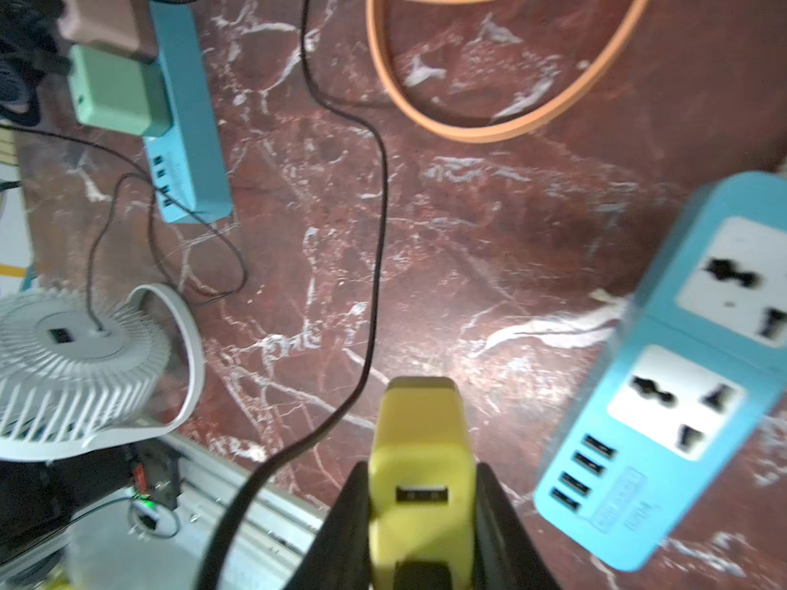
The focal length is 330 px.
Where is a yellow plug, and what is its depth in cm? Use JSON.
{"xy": [423, 457], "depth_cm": 7.9}
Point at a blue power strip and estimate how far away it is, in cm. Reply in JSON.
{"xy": [771, 259], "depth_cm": 11.3}
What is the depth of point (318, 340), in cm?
25.5
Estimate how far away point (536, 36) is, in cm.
16.1
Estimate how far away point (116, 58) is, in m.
0.23
